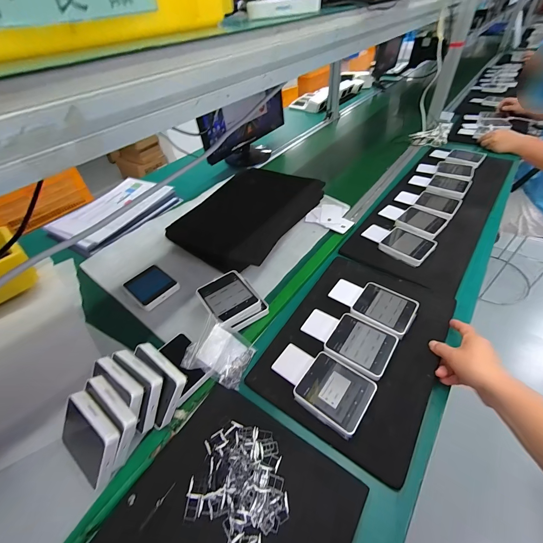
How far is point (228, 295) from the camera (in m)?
0.48
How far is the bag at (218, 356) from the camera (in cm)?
42.8
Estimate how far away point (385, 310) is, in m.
0.49
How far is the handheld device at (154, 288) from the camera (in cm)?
56.8
